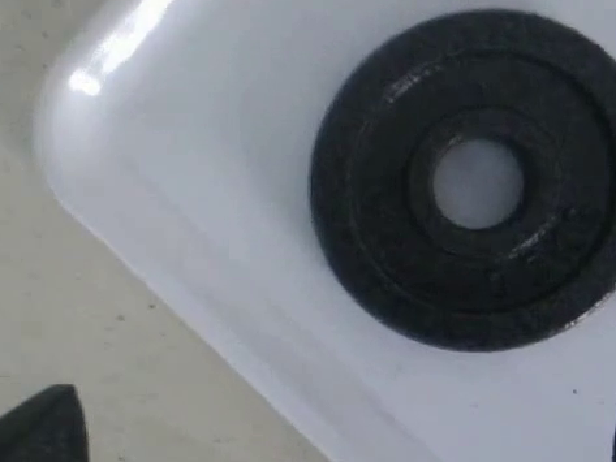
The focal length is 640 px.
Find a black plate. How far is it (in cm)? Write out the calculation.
Position in the image: (485, 281)
Edges: (377, 50), (592, 308)
Size in the image = sqrt((592 - 377)^2 + (308 - 50)^2) = 336 px
Actual size: about 8.9 cm
Distance = focal length * actual size / size in the image = 640 * 8.9 / 336 = 17.0 cm
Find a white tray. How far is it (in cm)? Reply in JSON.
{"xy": [265, 294], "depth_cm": 18.8}
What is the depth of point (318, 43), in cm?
18.3
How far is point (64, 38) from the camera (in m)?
0.19
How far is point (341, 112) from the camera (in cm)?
17.1
